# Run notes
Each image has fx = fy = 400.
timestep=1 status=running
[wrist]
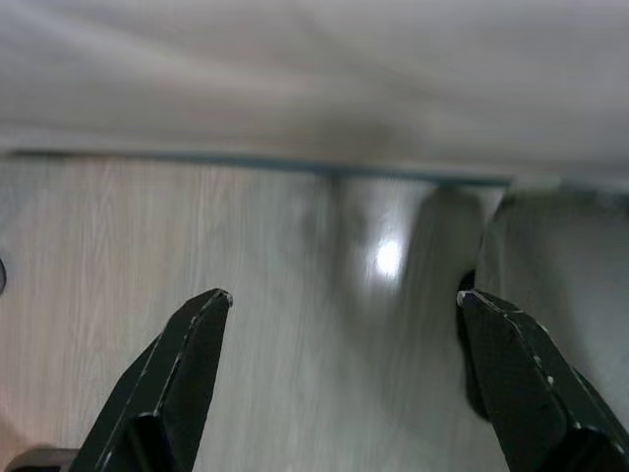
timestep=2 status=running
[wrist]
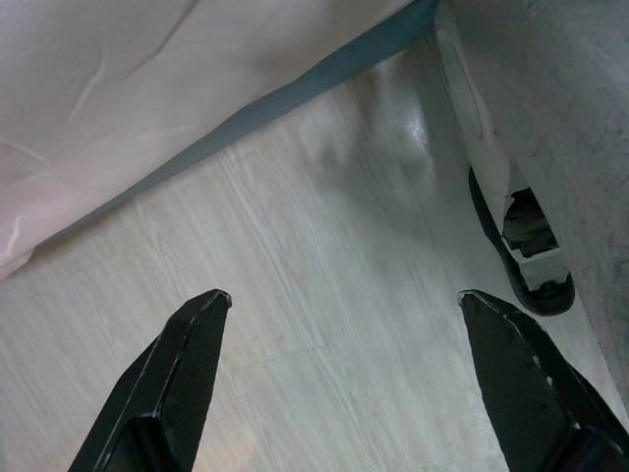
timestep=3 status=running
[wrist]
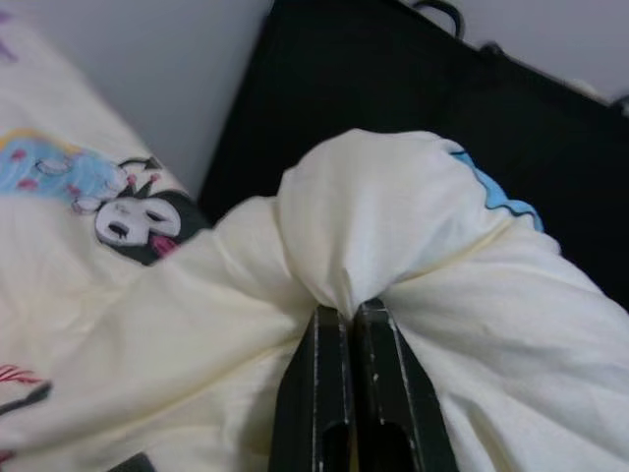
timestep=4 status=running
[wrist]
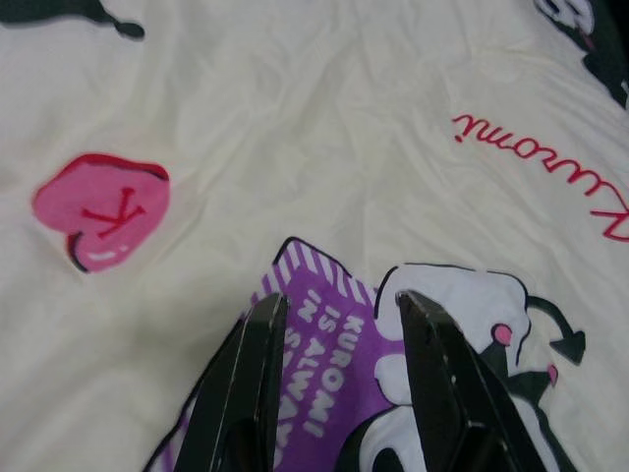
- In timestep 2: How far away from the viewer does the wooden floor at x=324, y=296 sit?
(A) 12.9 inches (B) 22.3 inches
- B
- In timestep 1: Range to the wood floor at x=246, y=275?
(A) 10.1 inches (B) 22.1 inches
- B
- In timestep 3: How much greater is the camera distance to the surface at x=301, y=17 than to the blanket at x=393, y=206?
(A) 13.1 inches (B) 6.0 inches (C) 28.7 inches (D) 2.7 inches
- C
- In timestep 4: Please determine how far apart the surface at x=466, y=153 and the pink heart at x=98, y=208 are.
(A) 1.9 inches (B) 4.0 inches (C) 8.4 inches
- C
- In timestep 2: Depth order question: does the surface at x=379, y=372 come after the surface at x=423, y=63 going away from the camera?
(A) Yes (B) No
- A
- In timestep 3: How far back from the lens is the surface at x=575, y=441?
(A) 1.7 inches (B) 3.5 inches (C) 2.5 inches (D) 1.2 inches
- B
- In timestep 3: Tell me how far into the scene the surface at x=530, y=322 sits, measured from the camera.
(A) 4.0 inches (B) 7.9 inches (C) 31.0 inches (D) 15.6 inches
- A
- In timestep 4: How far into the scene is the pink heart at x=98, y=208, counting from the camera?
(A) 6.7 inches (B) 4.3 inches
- A
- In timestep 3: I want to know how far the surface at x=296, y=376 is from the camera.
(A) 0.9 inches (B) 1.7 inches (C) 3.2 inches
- C
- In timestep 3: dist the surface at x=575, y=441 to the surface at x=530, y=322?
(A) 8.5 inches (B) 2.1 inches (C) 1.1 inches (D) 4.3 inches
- C
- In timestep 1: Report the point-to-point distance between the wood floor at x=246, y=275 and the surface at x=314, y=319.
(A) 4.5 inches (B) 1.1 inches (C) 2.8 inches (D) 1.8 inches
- A
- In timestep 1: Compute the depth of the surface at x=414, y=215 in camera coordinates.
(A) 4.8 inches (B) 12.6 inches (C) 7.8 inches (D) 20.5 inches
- D
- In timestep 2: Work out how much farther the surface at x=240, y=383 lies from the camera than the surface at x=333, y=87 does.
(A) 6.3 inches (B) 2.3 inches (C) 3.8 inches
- A
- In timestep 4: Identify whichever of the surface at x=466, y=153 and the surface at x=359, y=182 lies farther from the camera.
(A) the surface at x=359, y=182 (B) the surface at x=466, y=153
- B
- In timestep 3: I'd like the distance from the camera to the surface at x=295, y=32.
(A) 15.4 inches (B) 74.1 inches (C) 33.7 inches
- C
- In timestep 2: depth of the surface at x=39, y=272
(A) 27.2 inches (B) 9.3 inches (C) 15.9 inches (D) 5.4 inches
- A
